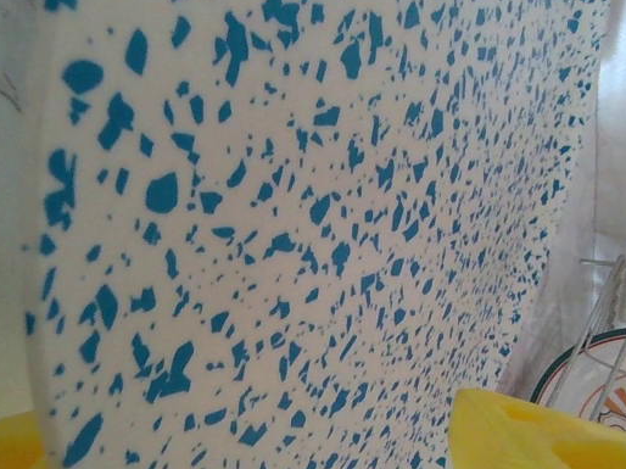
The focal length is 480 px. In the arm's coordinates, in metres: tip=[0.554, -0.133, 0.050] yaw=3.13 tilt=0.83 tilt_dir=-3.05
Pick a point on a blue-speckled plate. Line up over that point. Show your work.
Blue-speckled plate: pixel (302, 253)
Where the gripper would land: (267, 389)
Error right in the image: about 0.012 m
Error up in the image: about 0.027 m
Image right, in the arm's axes = (cos(yaw), sin(yaw)) = (cos(3.13), sin(3.13)) = (-1.000, 0.012)
Image up, in the arm's axes = (-sin(yaw), cos(yaw)) = (-0.012, -1.000)
Move = error right * image right + error up * image up = 0.012 * (-1.000, 0.012) + 0.027 * (-0.012, -1.000) = (-0.012, -0.027) m
New position = tip + move = (0.554, -0.133) + (-0.012, -0.027) = (0.542, -0.160) m
Distance to move = sqrt((-0.012)^2 + (-0.027)^2) = 0.030 m
Already lined up (within 0.02 m)? 0.030 >= 0.02, so no
